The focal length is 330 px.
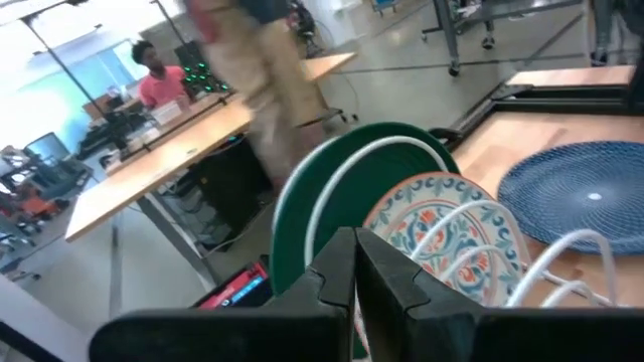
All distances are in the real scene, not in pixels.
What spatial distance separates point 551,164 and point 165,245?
2.836 meters

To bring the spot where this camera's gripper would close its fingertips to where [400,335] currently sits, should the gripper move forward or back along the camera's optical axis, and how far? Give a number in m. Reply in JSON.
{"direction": "back", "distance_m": 0.048}

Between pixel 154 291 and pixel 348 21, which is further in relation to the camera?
pixel 348 21

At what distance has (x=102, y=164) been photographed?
7.494ft

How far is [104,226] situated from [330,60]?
3.282 metres

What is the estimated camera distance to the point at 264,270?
1.301 meters

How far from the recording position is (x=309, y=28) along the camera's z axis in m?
2.745

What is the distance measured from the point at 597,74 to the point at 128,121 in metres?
2.738

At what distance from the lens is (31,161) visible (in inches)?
140.77

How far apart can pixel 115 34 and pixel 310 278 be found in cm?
381.0

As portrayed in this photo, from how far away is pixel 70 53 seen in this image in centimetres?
297.7

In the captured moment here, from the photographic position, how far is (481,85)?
8.742 feet

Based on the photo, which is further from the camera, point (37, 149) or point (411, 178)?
point (37, 149)

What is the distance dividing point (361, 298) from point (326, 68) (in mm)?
2009

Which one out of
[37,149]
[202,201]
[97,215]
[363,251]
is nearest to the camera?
[363,251]

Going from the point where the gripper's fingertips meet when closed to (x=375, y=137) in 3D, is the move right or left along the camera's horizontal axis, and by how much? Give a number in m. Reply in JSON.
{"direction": "right", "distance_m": 0.037}

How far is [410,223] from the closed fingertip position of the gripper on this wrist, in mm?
209

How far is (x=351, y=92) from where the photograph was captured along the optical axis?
3.514 m

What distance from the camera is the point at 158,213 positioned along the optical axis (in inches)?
74.84

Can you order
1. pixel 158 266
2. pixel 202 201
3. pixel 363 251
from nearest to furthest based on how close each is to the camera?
1. pixel 363 251
2. pixel 202 201
3. pixel 158 266

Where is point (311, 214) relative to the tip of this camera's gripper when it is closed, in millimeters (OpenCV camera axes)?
(-22, 8, 177)

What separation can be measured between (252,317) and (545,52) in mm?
3374

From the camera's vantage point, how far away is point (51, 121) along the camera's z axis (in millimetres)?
3436

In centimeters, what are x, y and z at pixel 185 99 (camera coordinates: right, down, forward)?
(-106.9, -65.3, 249.0)

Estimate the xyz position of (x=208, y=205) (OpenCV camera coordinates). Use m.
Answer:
(-0.786, 0.146, 2.203)

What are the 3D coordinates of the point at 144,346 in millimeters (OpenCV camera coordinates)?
(-20, 18, 35)

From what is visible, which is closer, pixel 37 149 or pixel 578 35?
pixel 578 35
